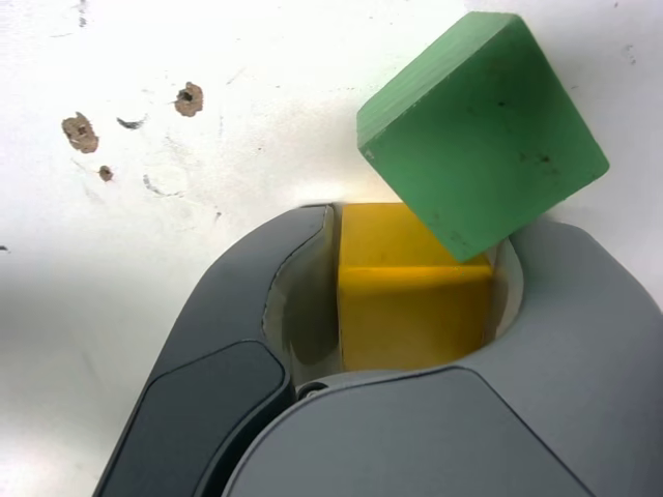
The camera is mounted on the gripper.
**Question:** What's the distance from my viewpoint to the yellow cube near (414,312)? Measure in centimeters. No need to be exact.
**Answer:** The yellow cube near (414,312) lies at roughly 11 cm from the camera.

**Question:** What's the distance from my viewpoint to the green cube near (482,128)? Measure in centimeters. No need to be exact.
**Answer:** The green cube near (482,128) lies at roughly 8 cm from the camera.

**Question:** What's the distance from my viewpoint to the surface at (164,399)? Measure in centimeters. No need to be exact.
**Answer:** The surface at (164,399) lies at roughly 7 cm from the camera.

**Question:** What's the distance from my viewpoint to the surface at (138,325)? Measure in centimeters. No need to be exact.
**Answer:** The surface at (138,325) lies at roughly 17 cm from the camera.

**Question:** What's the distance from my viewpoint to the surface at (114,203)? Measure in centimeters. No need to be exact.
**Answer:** The surface at (114,203) lies at roughly 14 cm from the camera.

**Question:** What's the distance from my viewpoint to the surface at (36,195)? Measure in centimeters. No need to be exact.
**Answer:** The surface at (36,195) lies at roughly 14 cm from the camera.

